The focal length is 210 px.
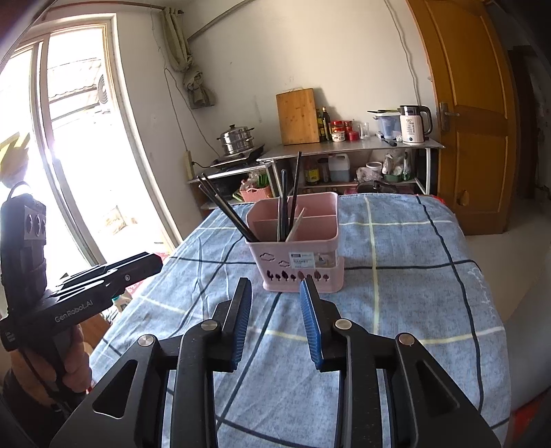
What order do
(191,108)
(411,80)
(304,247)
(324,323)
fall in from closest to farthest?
(324,323)
(304,247)
(411,80)
(191,108)

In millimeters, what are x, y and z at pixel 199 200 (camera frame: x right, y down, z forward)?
(-645, -267, 1737)

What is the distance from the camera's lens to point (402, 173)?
133.0 cm

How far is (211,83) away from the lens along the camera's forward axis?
1.521 meters

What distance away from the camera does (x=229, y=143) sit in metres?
1.477

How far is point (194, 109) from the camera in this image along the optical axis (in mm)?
1587

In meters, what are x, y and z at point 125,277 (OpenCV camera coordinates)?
(-0.119, 0.037, 0.137)

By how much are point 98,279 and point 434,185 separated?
1631 mm

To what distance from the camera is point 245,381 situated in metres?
0.239

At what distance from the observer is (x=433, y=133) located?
3.243 ft

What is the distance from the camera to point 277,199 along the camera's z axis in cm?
38.6

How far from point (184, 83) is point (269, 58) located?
0.772 meters

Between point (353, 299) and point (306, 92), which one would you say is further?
point (306, 92)

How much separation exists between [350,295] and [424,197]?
40.5 centimetres

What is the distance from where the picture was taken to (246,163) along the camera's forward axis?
1.436 meters

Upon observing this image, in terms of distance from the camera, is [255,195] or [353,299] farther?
[255,195]

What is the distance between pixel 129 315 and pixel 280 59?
6.046 feet

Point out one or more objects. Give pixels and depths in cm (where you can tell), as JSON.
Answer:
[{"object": "window", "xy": [68, 138]}, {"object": "pink utensil basket", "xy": [298, 260], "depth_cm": 32.9}]
